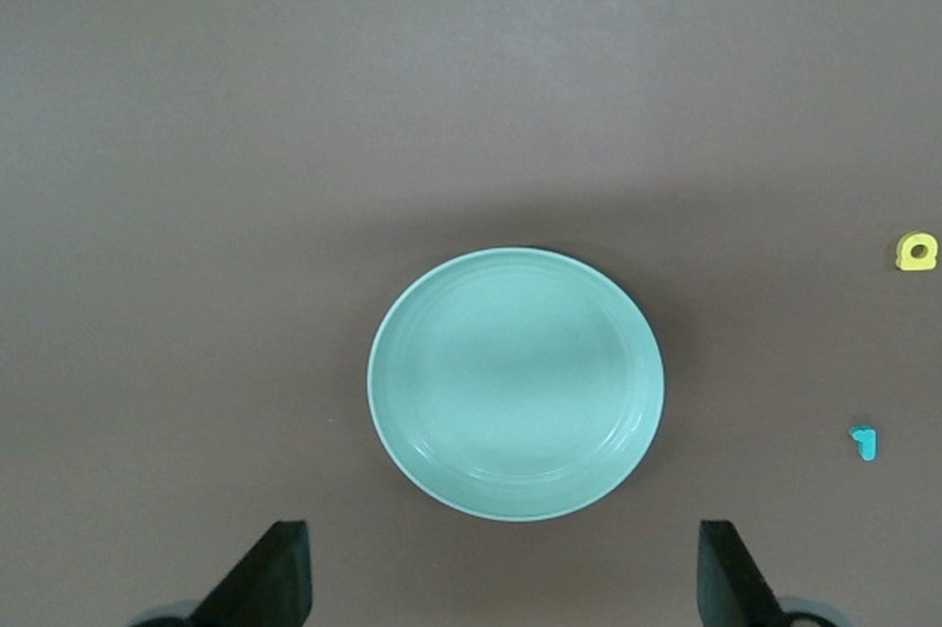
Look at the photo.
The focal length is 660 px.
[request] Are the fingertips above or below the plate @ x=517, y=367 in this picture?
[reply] below
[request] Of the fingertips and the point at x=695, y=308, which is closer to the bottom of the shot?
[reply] the fingertips
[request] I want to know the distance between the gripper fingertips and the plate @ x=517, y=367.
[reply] 11.6in
